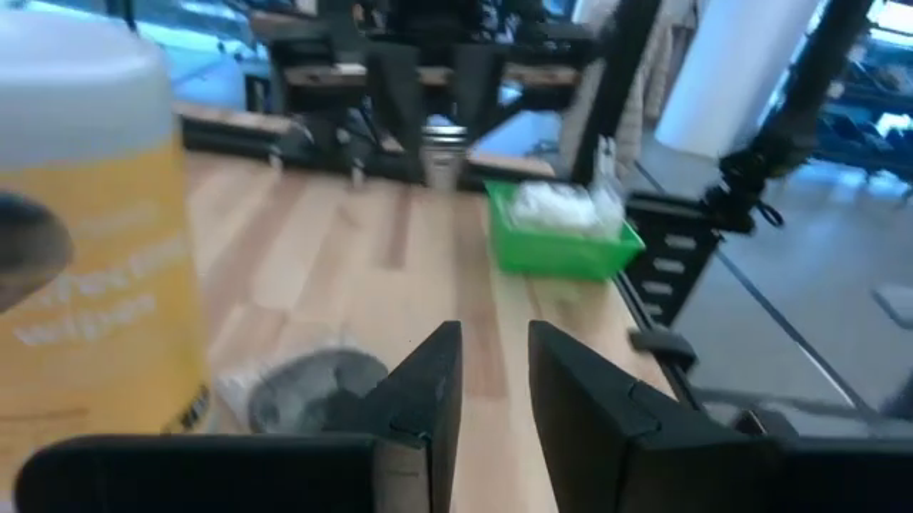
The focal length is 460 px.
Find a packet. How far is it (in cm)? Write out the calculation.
Position in the image: (307, 388)
Endpoints: (232, 411), (384, 366)
Size in pixels = √((384 - 232)² + (411 - 366)²) = 159 px
True size ≈ 10.1 cm
Depth = focal length × true size / size in pixels = 460 × 10.1 / 159 = 29.2 cm
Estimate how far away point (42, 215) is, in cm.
14.7
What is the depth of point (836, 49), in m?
0.53
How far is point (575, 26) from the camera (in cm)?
25.7
